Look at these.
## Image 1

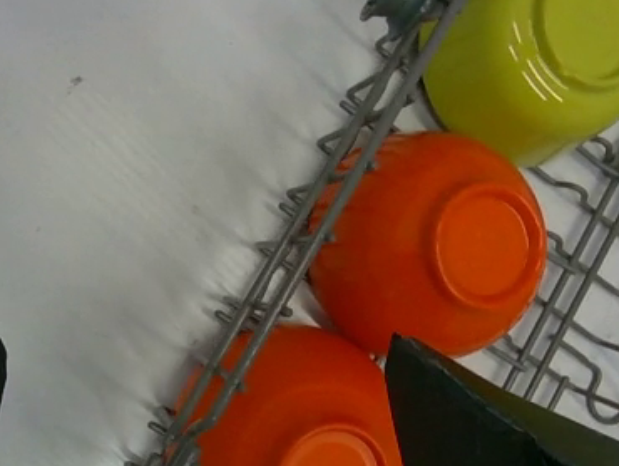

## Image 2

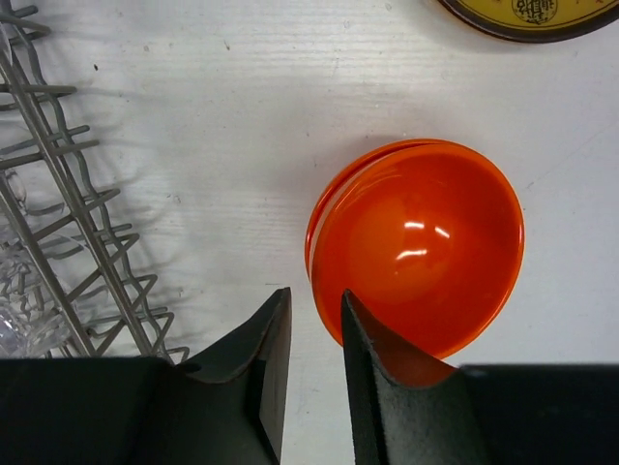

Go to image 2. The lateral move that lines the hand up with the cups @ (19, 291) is 14 centimetres left.
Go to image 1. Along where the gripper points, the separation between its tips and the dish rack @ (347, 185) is 9 centimetres.
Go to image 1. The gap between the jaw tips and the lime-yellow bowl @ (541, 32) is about 22 centimetres.
